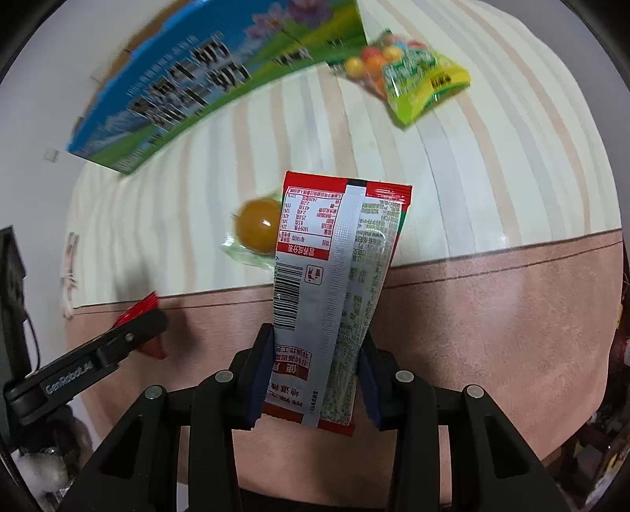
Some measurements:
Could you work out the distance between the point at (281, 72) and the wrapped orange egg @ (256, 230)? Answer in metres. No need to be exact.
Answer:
Roughly 0.15m.
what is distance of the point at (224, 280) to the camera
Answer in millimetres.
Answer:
About 175mm.
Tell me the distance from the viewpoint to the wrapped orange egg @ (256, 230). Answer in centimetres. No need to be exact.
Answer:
Approximately 15cm.
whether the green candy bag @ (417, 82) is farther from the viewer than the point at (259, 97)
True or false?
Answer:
False.
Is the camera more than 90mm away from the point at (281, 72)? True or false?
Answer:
True.
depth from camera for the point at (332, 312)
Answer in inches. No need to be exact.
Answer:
I'd estimate 4in.
